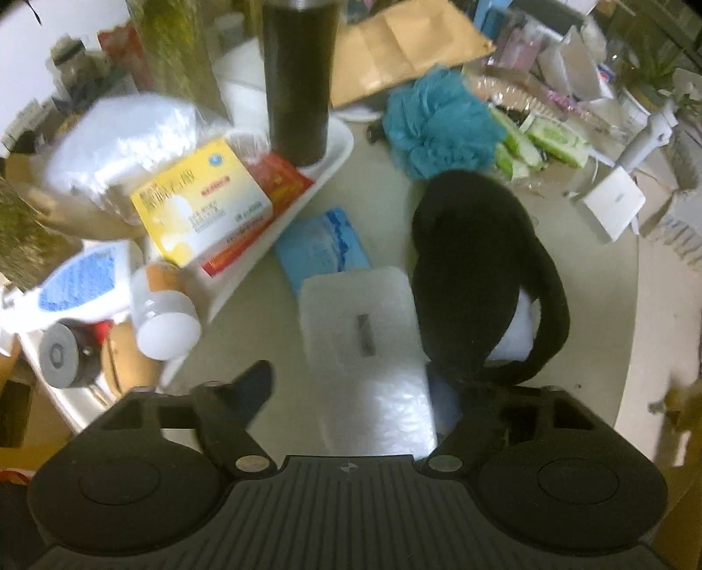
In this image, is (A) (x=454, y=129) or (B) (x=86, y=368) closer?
(B) (x=86, y=368)

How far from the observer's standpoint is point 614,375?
289mm

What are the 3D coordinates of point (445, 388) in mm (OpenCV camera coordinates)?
(35, 35, 109)

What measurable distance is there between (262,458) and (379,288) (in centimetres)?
9.5

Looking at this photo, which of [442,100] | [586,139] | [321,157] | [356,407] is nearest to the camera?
[356,407]

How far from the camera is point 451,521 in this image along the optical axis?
44mm

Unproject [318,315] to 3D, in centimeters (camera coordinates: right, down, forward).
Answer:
(-1.2, 1.1, 13.9)

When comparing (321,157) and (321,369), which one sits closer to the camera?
(321,369)

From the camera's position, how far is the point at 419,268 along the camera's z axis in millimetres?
285

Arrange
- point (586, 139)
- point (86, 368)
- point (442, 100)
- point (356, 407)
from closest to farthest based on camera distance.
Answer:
1. point (356, 407)
2. point (86, 368)
3. point (442, 100)
4. point (586, 139)

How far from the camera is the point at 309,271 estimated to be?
0.289 meters

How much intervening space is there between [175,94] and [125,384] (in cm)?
30.3

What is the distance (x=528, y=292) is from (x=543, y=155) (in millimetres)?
296

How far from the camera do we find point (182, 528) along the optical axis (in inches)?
1.53

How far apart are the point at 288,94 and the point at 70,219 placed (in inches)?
9.60

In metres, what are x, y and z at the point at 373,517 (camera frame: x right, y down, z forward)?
(0.005, 0.039, 0.046)

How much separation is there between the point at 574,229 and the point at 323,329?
1.322 feet

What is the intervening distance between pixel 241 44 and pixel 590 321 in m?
0.702

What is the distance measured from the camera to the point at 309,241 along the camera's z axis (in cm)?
30.0

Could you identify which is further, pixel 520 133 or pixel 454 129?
pixel 520 133

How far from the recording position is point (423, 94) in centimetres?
28.6

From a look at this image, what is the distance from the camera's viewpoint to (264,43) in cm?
21.8

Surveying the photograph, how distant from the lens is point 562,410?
0.072 m
